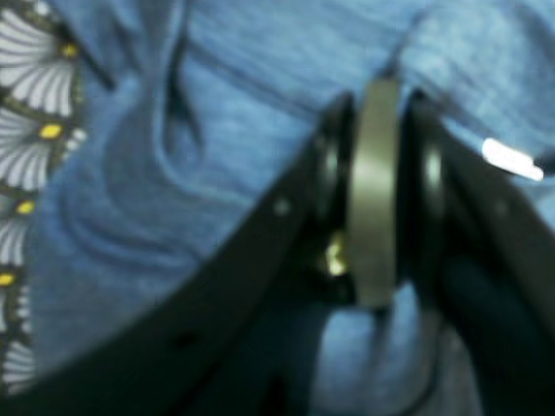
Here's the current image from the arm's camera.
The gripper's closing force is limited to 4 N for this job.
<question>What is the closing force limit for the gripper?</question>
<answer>The closing force limit is 4 N.</answer>
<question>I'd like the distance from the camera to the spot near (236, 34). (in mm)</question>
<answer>About 137 mm.</answer>
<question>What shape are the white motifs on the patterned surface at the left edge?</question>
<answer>They are shaped like fans, with petals spreading outward.</answer>
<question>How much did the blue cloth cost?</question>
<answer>I can't tell the price of the cloth from this photo.</answer>
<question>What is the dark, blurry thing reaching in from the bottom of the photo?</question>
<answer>It looks like the gripper that the camera is mounted on.</answer>
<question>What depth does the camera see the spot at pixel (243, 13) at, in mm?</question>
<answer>About 135 mm.</answer>
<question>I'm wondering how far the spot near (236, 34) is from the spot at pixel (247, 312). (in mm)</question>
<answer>About 91 mm.</answer>
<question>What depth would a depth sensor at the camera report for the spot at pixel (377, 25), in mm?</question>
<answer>About 129 mm.</answer>
